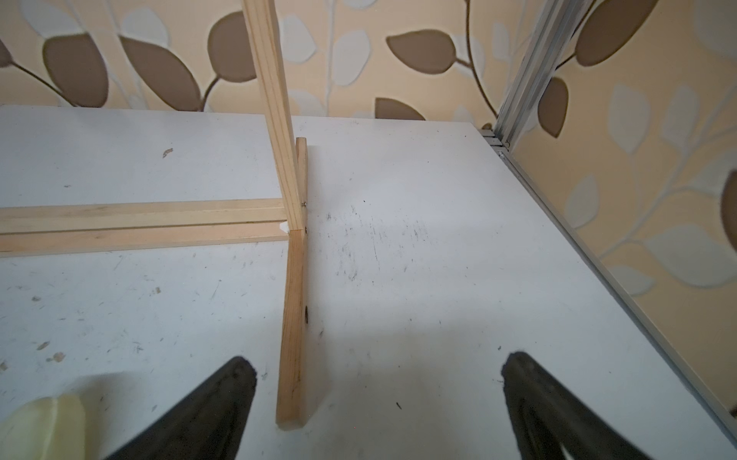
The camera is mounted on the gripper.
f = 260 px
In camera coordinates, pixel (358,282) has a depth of 0.21 metres.
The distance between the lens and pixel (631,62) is 0.29 metres.
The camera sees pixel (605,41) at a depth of 0.31 metres.
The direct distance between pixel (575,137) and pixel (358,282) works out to 0.35 metres.
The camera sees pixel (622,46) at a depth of 0.29 metres.
